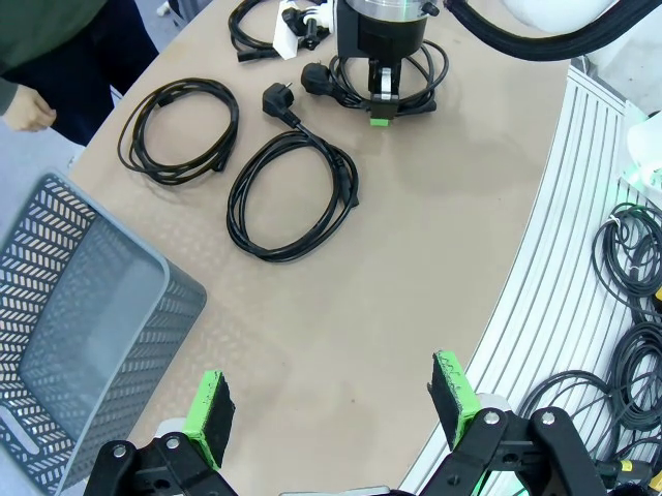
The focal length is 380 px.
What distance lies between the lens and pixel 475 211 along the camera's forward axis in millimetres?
434

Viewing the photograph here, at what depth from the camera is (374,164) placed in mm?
448

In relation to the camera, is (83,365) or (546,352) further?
(546,352)

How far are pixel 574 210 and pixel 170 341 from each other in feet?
2.23

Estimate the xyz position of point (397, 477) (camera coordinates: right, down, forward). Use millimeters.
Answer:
(76, 256, 366)

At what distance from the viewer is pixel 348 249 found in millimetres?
424

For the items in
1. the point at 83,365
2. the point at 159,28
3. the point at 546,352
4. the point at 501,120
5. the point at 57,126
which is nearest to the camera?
the point at 83,365

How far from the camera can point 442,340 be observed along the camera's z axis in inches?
15.78

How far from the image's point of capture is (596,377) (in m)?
0.51

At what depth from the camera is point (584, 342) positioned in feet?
1.76

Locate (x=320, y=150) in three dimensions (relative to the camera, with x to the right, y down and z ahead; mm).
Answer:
(-13, -121, 434)

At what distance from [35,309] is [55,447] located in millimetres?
186

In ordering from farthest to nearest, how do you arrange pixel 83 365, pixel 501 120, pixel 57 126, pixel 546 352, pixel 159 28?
pixel 159 28
pixel 57 126
pixel 546 352
pixel 501 120
pixel 83 365

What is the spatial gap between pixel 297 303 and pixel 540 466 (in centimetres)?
34.5

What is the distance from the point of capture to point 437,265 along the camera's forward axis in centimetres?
42.0

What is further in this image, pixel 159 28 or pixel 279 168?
pixel 159 28

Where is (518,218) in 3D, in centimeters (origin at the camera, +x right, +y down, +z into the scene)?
(23.8, -4.3, 43.2)

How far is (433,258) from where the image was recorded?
42.1 cm

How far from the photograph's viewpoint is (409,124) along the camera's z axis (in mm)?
460

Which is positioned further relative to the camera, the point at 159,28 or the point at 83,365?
the point at 159,28

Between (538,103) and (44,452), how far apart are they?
2.664 ft

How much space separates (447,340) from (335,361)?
0.13m

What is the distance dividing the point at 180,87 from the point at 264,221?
9.44 inches
